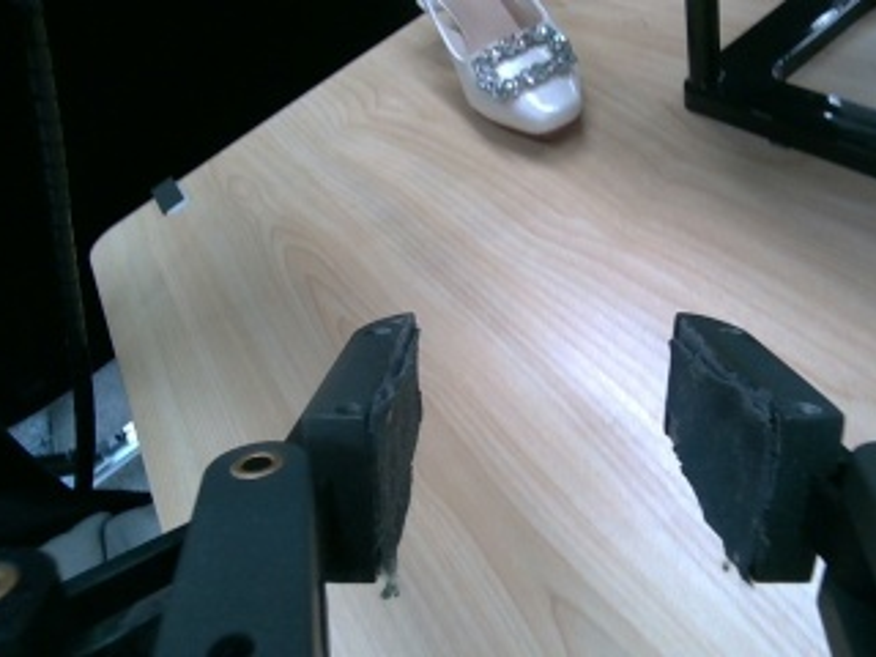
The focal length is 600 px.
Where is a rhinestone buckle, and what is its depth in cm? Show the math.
Pixel: (535, 36)
Edge pixels: (477, 83), (569, 39)
Size in the image = sqrt((569 - 477)^2 + (83 - 39)^2) = 102 px
True size ≈ 5.9 cm
Distance = focal length * true size / size in the image = 600 * 5.9 / 102 = 34.7 cm
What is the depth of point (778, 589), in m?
0.188
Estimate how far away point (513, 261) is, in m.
0.311
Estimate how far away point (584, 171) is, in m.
0.335
